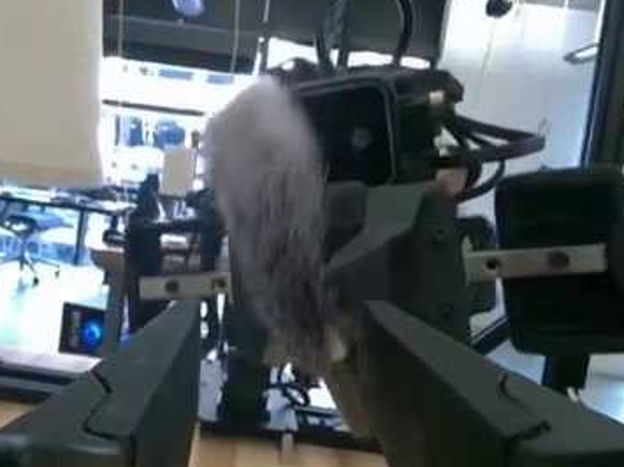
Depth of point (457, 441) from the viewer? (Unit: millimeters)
About 73 millimeters.
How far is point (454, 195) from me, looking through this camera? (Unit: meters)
About 0.207 meters.
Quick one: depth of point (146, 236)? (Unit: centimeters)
About 22.9 centimeters.
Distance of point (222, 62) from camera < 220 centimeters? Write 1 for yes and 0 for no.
0
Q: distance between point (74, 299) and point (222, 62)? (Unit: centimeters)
About 267.8 centimeters.
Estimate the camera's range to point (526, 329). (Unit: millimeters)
About 201 millimeters.
